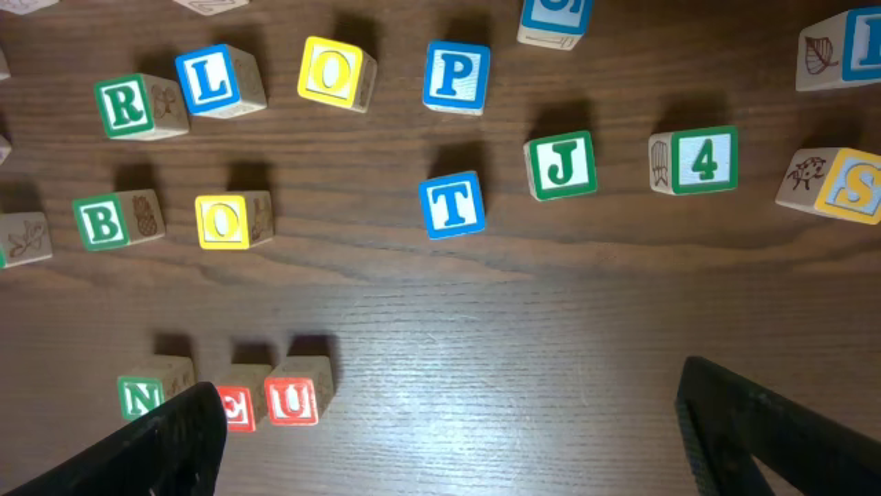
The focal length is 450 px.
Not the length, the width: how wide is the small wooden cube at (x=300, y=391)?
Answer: ~41 millimetres
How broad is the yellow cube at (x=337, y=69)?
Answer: ~38 millimetres
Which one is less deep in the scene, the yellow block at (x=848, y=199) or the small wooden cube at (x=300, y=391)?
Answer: The yellow block
